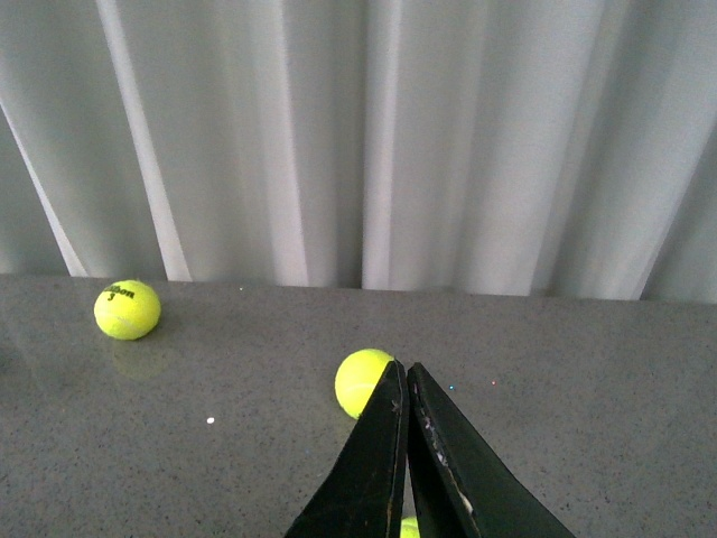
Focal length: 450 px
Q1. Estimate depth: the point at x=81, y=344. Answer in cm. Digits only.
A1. 52.7

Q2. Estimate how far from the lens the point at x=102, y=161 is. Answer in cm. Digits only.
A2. 57.4

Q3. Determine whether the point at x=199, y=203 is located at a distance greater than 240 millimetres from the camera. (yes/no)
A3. yes

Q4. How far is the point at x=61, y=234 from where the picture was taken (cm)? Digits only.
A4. 59.9

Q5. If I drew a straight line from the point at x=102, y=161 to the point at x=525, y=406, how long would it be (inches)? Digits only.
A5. 23.2

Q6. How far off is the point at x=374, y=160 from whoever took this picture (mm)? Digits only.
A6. 528

